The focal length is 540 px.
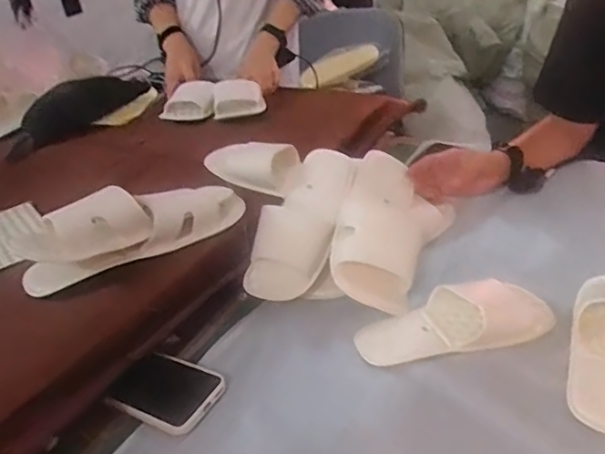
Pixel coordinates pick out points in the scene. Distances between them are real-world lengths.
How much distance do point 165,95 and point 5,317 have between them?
61.5 cm

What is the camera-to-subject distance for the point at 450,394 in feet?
1.707

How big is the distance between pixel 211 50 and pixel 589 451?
992mm

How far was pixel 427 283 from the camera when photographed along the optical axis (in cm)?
70.9

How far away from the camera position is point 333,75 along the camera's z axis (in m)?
1.578

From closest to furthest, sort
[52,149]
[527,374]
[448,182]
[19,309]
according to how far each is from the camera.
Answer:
[527,374], [19,309], [448,182], [52,149]

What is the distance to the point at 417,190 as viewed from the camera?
0.851 meters

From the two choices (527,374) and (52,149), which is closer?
(527,374)

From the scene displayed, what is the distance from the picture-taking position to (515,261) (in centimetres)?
75.8

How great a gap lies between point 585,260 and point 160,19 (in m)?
0.940

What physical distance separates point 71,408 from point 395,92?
1.411 meters

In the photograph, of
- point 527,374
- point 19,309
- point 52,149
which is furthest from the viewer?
point 52,149

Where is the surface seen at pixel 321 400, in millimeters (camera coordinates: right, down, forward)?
(20, 187, 585)

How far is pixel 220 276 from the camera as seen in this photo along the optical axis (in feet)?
2.305

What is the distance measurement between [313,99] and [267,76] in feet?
0.358

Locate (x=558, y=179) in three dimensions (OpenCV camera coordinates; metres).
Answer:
(0.420, -0.079, 0.896)

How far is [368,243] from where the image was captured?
0.699 metres

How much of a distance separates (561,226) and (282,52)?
2.204 ft

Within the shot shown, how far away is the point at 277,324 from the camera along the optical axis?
68.4cm

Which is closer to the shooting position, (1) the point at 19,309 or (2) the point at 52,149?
(1) the point at 19,309

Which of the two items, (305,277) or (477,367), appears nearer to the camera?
(477,367)

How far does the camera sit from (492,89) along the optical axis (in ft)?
8.574

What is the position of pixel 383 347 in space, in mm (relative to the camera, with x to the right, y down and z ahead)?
(93, 139, 625)
